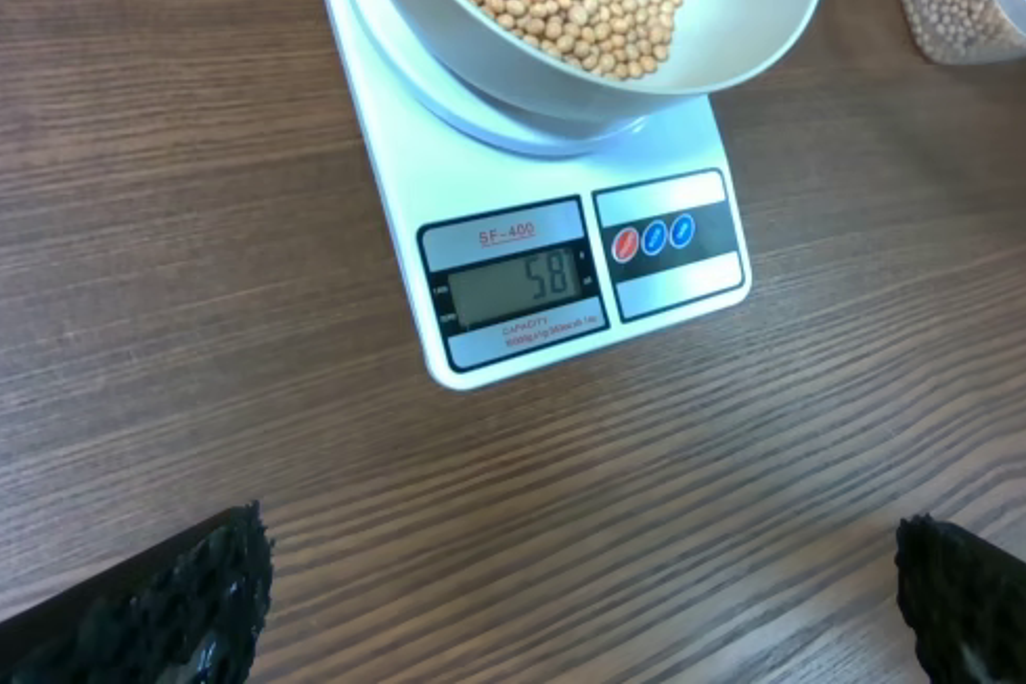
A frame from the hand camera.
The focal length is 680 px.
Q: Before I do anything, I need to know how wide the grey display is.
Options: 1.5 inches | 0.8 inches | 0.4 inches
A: 0.8 inches
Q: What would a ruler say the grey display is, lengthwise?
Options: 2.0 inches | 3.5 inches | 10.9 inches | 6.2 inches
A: 2.0 inches
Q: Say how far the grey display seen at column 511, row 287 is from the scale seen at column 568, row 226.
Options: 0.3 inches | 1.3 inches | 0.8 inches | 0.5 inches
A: 1.3 inches
